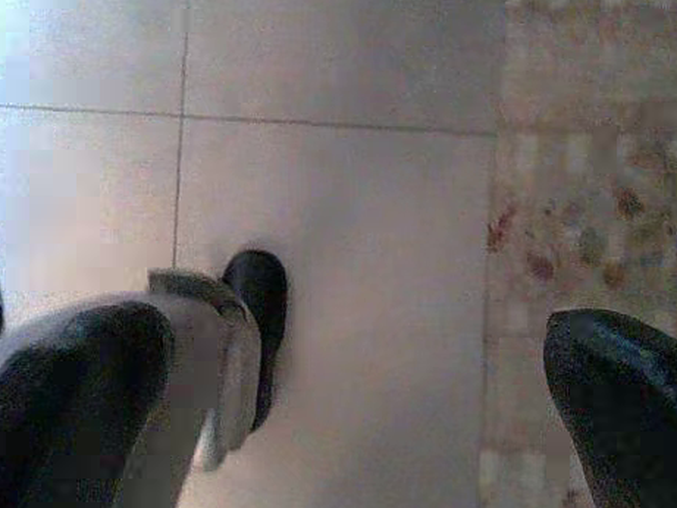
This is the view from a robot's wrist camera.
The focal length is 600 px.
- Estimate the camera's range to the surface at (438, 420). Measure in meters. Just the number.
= 0.631
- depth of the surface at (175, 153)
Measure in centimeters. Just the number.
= 60.5
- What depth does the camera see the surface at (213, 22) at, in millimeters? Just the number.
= 598
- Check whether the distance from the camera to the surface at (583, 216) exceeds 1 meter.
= No
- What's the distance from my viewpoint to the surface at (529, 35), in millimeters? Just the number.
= 610
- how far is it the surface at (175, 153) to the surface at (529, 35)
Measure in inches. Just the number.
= 15.0
